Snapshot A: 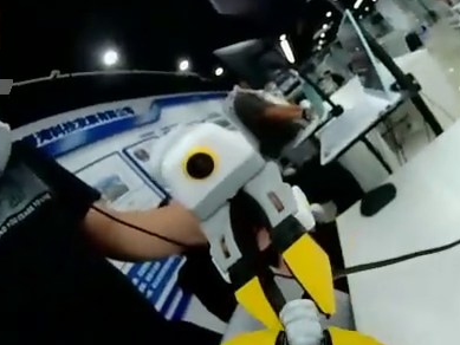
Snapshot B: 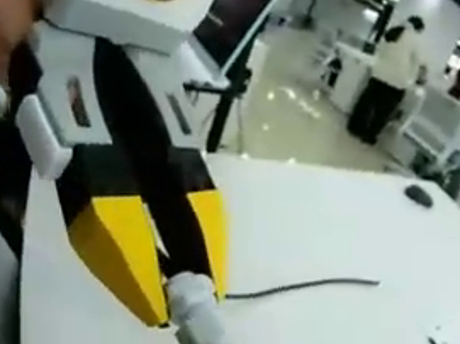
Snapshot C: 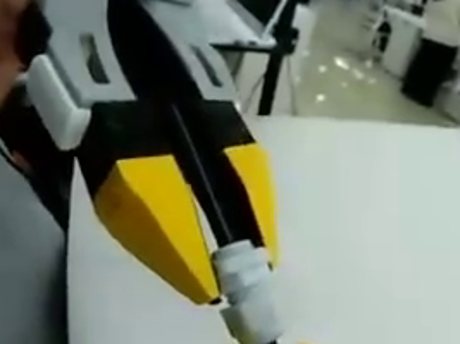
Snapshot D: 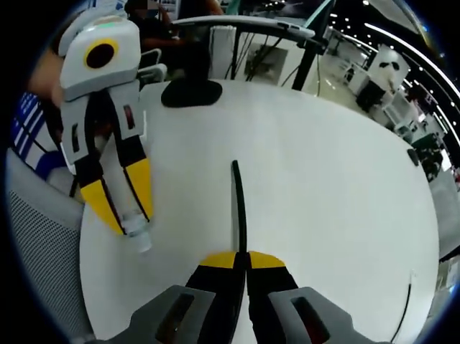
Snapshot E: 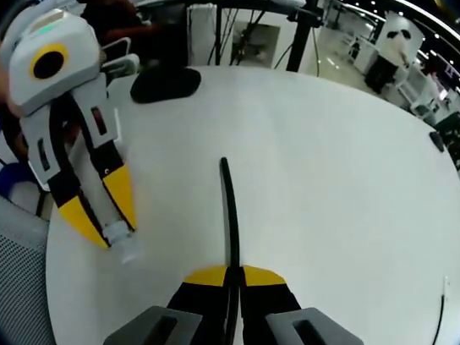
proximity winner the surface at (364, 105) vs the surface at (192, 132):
the surface at (192, 132)
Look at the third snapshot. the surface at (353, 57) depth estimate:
429.2 centimetres
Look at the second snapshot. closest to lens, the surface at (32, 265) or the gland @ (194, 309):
the gland @ (194, 309)
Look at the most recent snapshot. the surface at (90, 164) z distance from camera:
15.5 centimetres
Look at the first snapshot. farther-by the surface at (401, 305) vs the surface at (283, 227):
9.0 centimetres
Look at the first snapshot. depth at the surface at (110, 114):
227.5 centimetres
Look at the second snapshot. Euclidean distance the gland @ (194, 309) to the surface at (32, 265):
33.5 centimetres
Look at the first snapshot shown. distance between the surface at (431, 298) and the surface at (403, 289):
5.2 centimetres
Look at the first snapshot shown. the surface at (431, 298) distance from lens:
21.1 centimetres
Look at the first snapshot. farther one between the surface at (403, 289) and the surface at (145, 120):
the surface at (145, 120)
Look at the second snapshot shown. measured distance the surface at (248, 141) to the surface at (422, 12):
450.2 centimetres
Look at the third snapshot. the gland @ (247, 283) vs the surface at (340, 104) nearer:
the gland @ (247, 283)
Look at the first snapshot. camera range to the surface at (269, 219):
16.9 centimetres
